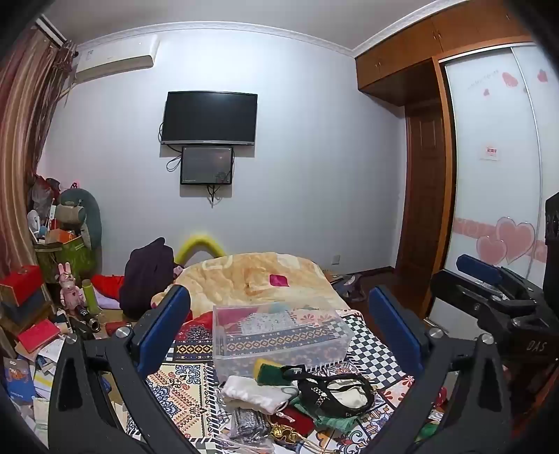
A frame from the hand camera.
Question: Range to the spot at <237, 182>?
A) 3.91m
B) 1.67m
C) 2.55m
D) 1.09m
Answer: B) 1.67m

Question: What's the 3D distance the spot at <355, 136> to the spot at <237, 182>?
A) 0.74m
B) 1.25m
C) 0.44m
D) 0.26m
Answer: B) 1.25m

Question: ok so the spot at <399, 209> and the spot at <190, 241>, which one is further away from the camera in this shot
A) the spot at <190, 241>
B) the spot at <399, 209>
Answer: B) the spot at <399, 209>

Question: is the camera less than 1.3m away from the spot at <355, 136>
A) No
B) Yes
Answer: A) No

